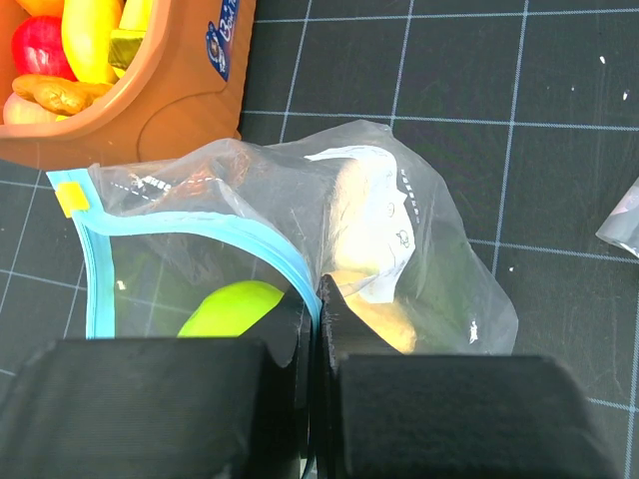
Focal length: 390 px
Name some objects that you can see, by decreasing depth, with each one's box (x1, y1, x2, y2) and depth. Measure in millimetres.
1. red toy apple: [11, 16, 77, 81]; 383 mm
2. yellow toy banana: [62, 0, 123, 84]; 354 mm
3. orange plastic bin: [0, 0, 256, 170]; 288 mm

